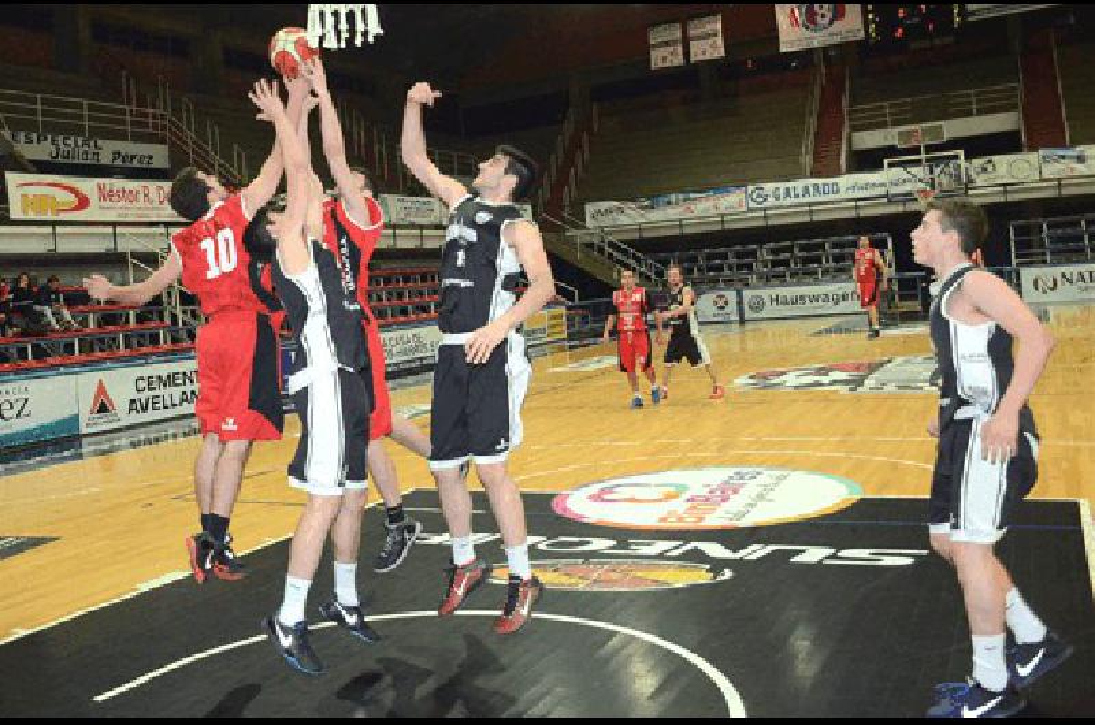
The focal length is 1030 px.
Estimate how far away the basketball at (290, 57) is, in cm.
430.9
